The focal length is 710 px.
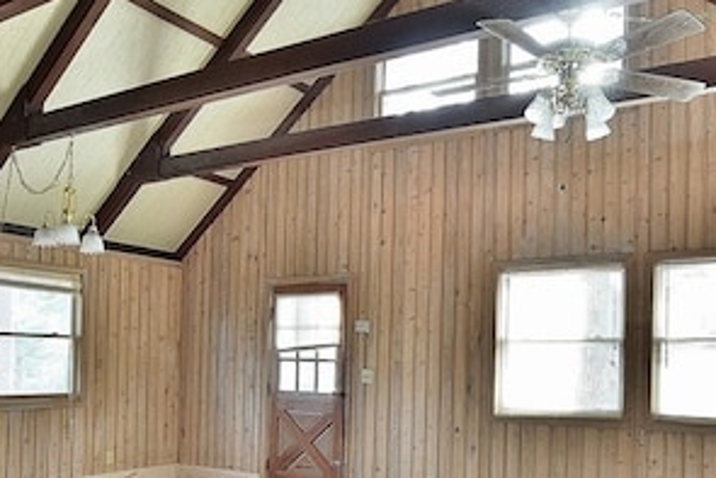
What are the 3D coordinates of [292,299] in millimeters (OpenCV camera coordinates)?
(-682, 678, 7521)

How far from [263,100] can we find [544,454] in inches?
175

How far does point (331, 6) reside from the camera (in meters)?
7.07

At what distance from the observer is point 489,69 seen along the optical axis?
6.55m

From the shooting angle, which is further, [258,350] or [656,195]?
[258,350]

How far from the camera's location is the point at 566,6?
3.50 meters

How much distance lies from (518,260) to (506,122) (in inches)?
56.4

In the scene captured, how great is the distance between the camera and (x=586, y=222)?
5.87 m

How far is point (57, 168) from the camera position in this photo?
22.1 feet

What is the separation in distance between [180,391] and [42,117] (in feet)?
11.8

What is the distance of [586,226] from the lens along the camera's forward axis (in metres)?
5.86

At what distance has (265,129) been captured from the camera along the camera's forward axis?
7.78 metres

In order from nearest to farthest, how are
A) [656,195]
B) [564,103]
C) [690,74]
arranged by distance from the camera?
[564,103] < [690,74] < [656,195]

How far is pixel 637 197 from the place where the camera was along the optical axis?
566 cm

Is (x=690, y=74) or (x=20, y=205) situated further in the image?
(x=20, y=205)

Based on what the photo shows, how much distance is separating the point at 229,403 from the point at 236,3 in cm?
404

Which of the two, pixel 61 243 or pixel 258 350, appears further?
pixel 258 350

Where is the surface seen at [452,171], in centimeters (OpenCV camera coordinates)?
(89, -59, 665)

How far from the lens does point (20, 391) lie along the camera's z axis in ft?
21.9

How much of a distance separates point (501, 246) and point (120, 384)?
14.1ft

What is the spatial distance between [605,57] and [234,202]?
535 centimetres

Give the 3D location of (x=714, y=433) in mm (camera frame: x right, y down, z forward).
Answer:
(2684, 1459, 5006)

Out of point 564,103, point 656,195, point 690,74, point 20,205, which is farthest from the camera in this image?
point 20,205
